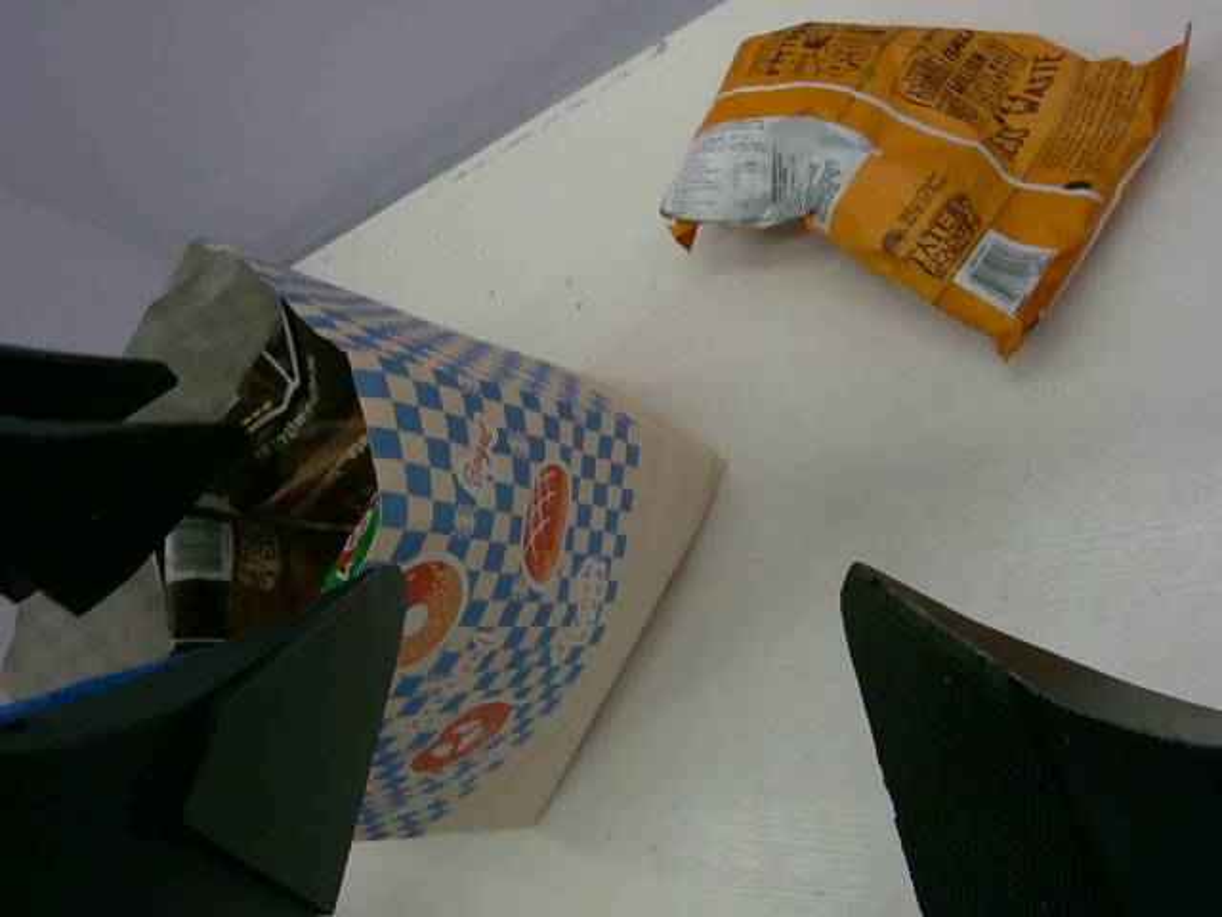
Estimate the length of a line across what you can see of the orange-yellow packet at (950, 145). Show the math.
Real span ≈ 22.7 cm
Edge pixels: (730, 69), (1118, 203)
Apparent span = √((1118 - 730)² + (203 - 69)²) = 410 px
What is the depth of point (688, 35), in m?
0.581
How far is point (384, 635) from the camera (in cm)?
13.5
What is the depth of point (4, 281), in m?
0.792
